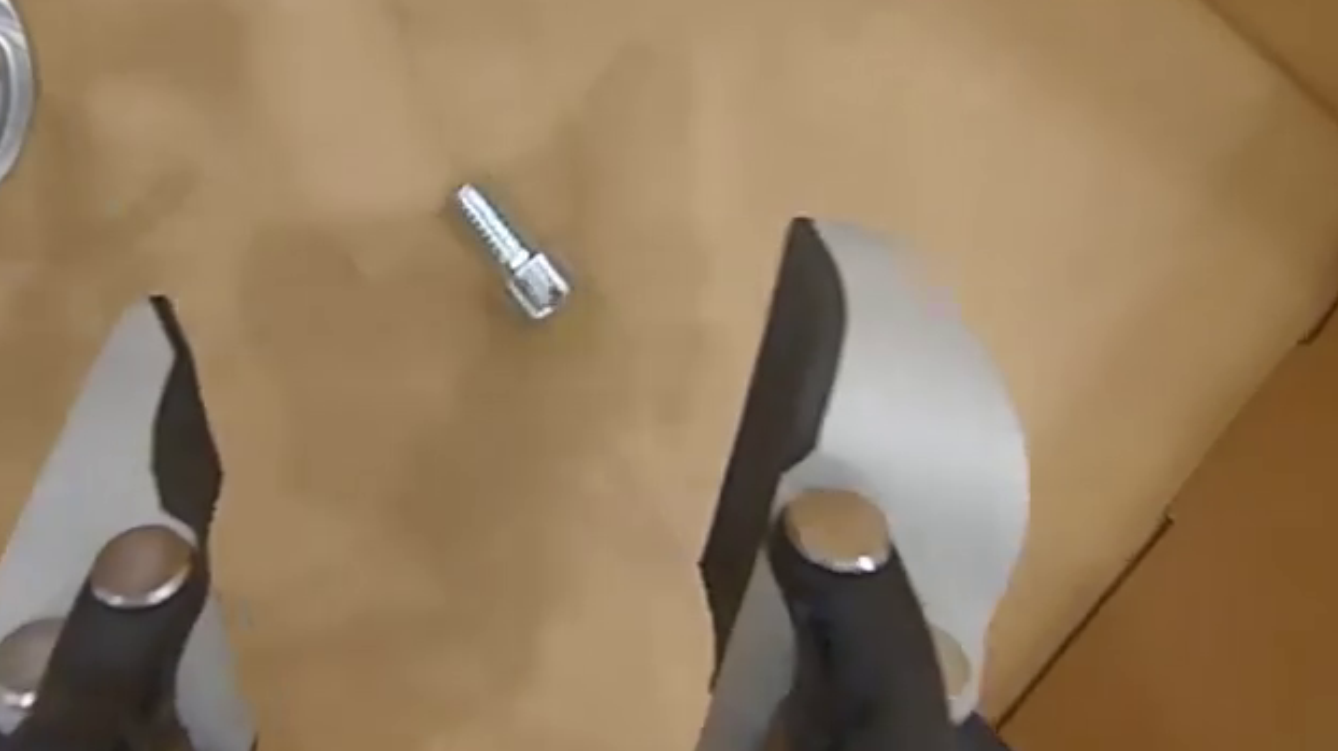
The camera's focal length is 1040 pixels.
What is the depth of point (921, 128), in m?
0.16
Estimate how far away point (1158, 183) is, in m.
0.16
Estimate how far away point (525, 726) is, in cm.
18.3
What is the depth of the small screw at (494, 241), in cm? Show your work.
Physical span ≈ 2.2 cm
Opposite edges: (452, 198), (558, 308)
Apparent span = √((558 - 452)² + (308 - 198)²) = 153 px
Distance from the camera = focal length · physical span / apparent span = 1040 · 2.2 / 153 = 15.0 cm
